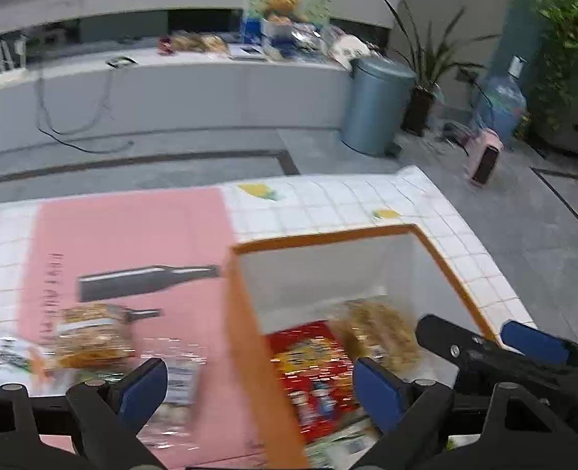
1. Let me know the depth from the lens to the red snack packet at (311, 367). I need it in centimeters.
Roughly 35.2 cm.
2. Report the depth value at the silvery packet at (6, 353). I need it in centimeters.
Roughly 31.1 cm.
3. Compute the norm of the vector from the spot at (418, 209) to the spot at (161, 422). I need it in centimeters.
Roughly 51.7 cm.
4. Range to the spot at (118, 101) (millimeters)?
Roughly 1304 mm.
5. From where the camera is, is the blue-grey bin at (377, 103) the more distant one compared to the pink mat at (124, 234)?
Yes.
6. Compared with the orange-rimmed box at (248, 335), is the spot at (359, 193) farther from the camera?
Yes.
